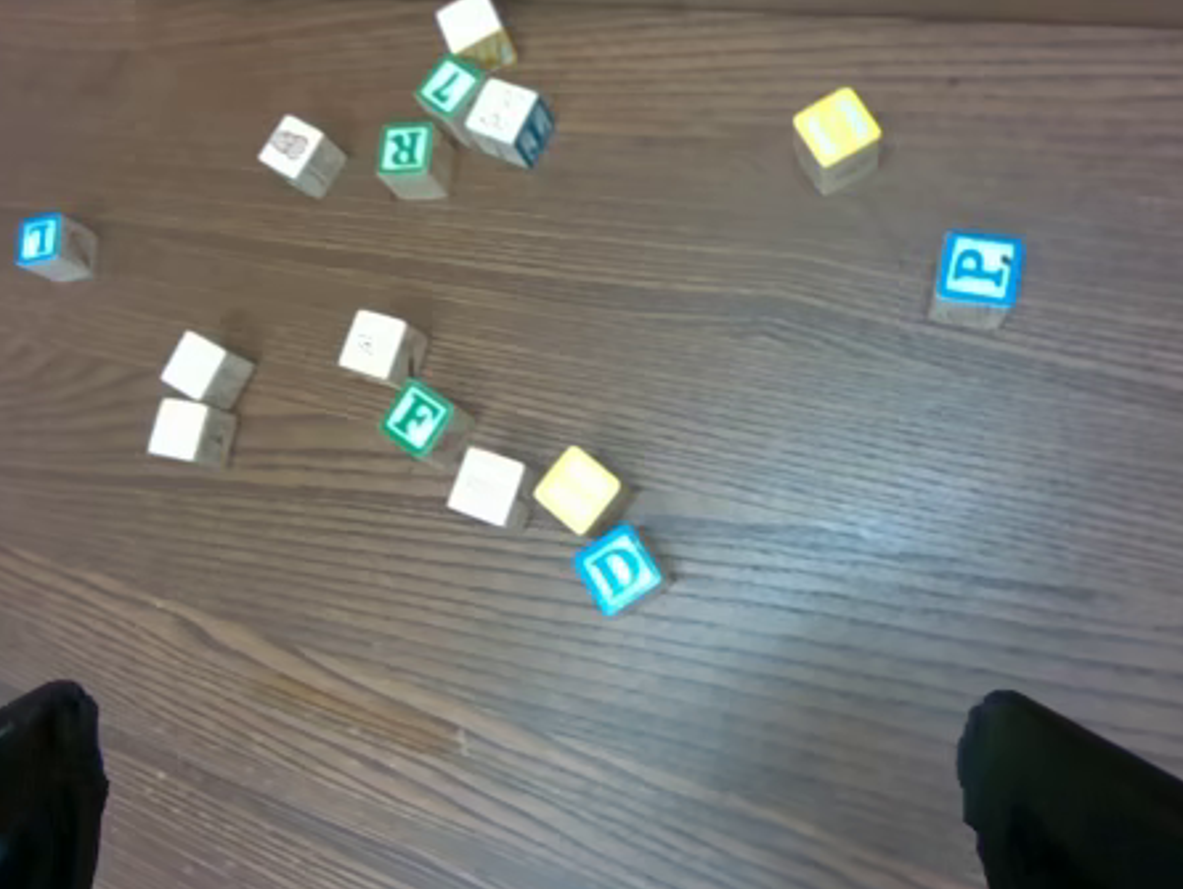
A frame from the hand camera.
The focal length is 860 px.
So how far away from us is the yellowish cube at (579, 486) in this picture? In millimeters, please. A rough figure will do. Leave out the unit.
383
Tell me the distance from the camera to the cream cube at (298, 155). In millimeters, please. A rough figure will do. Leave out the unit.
475
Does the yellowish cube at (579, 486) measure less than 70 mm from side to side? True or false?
True
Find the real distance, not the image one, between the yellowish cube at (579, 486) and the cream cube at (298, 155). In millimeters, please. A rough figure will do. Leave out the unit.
251
